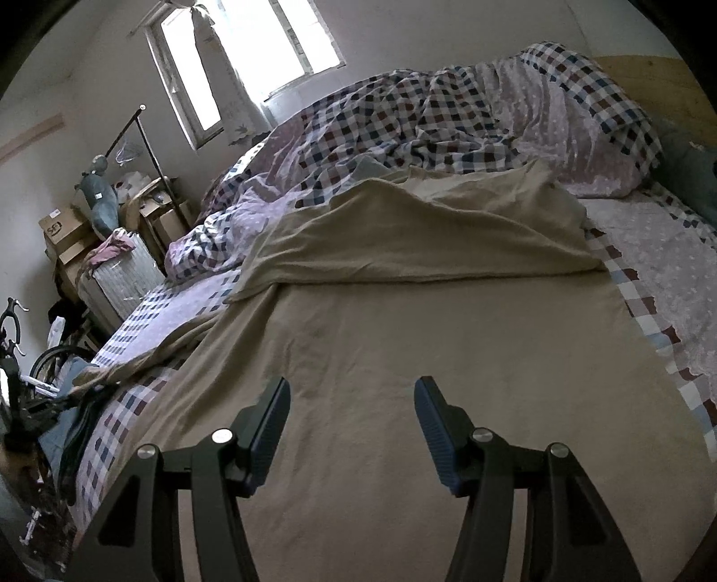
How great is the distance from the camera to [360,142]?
2.058 ft

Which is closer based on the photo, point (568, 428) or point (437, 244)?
point (568, 428)

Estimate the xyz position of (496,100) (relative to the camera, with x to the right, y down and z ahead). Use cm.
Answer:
(38.2, -56.5, 50.4)

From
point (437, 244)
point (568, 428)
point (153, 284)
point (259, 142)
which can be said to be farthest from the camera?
point (153, 284)

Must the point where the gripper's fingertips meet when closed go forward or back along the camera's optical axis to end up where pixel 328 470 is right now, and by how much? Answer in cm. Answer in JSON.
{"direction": "forward", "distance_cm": 2.5}

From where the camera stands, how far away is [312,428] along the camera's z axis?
0.18 m

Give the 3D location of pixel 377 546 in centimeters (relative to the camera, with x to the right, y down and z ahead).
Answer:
(1.2, 12.5, 10.7)

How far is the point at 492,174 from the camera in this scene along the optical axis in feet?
1.01

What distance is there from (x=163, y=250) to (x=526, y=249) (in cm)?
164.6

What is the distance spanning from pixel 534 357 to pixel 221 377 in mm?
279

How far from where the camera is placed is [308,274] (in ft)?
0.95

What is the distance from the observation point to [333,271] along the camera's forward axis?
0.932 feet

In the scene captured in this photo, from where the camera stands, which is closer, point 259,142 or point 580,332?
point 580,332

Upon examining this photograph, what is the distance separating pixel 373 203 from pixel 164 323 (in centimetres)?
55.2

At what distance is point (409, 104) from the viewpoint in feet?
1.96

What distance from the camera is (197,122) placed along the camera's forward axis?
1.12 metres

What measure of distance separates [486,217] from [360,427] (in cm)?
23.1

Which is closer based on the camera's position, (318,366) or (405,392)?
(405,392)

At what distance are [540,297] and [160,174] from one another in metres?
1.70

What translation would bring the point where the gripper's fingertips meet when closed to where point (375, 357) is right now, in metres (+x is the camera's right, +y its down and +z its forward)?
(0.016, 0.000, 0.088)

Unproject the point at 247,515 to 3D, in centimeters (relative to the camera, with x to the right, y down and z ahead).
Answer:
(-7.1, 13.6, 13.8)

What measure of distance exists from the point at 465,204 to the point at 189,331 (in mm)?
417

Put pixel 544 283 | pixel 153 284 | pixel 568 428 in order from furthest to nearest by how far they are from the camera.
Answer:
pixel 153 284, pixel 544 283, pixel 568 428

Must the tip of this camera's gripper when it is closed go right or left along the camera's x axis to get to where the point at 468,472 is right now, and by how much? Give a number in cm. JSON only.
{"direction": "right", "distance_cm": 3.1}

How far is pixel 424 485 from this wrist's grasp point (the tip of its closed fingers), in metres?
0.07

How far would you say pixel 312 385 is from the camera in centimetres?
21.3

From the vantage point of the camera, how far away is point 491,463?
61 mm
